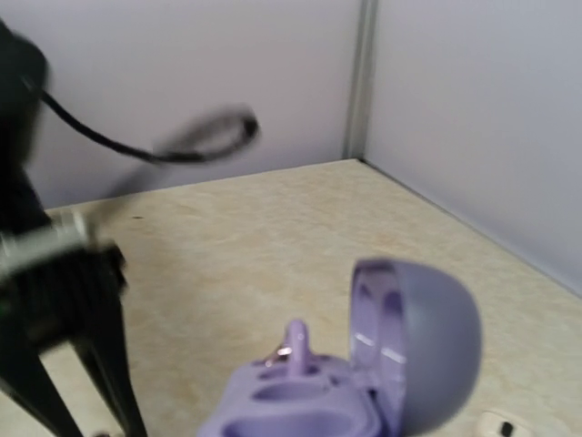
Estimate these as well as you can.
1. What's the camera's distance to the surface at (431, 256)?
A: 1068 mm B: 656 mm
B
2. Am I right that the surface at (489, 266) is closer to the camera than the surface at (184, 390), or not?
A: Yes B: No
B
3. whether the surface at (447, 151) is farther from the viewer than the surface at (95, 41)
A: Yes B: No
A
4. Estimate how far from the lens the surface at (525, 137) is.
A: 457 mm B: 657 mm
B
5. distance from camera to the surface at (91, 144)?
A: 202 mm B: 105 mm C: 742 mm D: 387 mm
C
